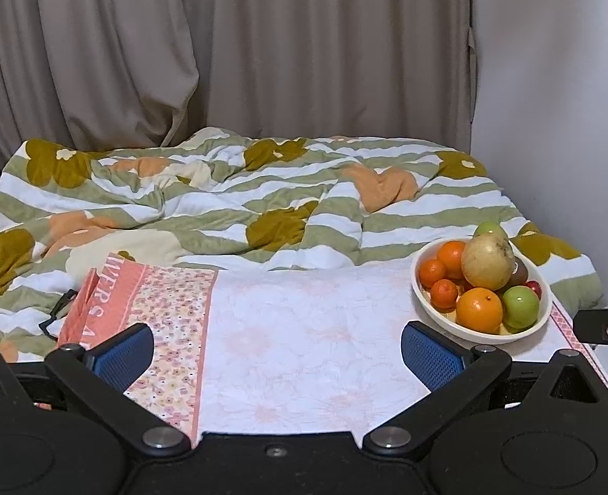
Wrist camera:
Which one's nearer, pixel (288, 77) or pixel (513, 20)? pixel (513, 20)
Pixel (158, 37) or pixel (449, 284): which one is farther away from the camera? pixel (158, 37)
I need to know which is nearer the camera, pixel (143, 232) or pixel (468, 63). pixel (143, 232)
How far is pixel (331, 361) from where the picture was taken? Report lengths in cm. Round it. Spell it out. forty-one centimetres
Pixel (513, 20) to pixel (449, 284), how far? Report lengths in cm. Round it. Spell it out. one hundred eleven centimetres
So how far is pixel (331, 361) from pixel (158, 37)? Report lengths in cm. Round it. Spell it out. one hundred twenty-six centimetres
